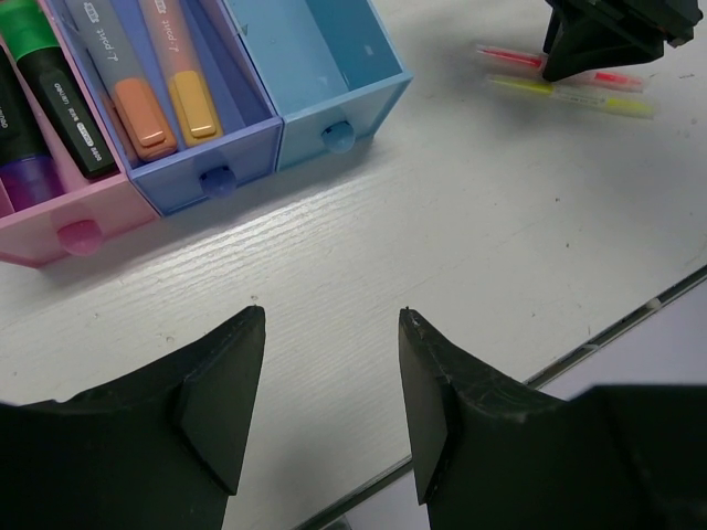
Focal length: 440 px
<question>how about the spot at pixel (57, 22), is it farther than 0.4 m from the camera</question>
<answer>No</answer>
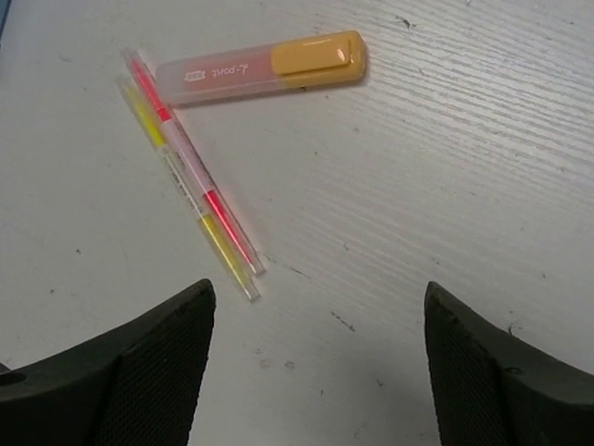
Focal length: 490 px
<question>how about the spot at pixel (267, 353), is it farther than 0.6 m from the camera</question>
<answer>No</answer>
